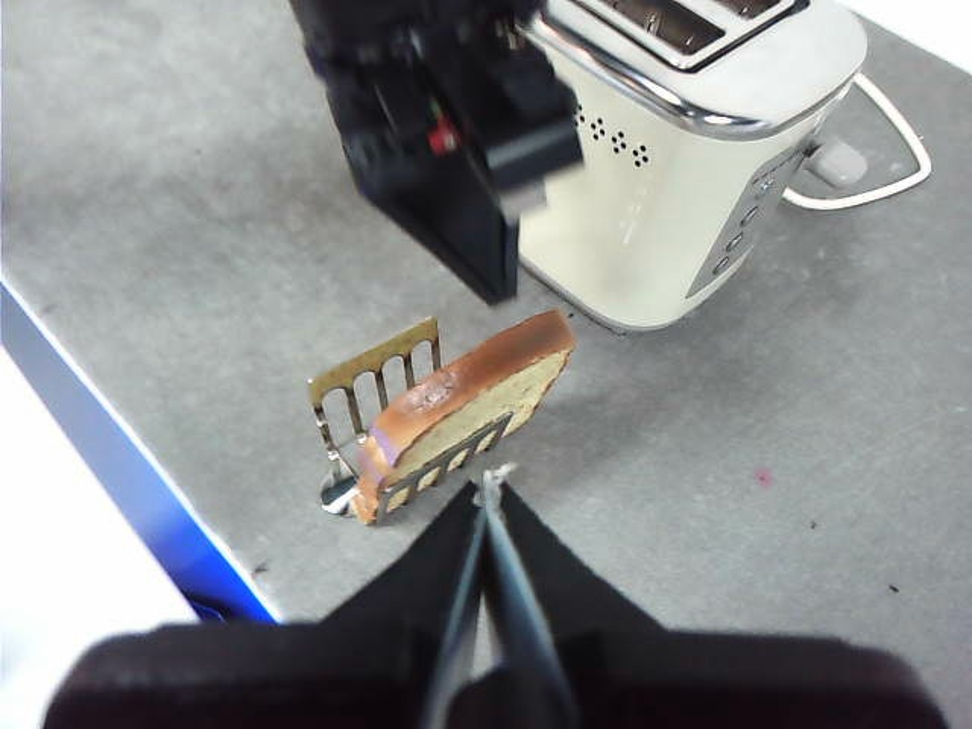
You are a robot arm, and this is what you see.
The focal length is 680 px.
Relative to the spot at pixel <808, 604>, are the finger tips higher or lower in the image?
higher
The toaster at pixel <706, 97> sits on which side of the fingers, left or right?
right
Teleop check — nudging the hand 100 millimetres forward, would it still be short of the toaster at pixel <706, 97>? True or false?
true
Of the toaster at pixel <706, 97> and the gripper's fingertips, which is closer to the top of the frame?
the toaster at pixel <706, 97>
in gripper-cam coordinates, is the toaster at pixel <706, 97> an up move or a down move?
up
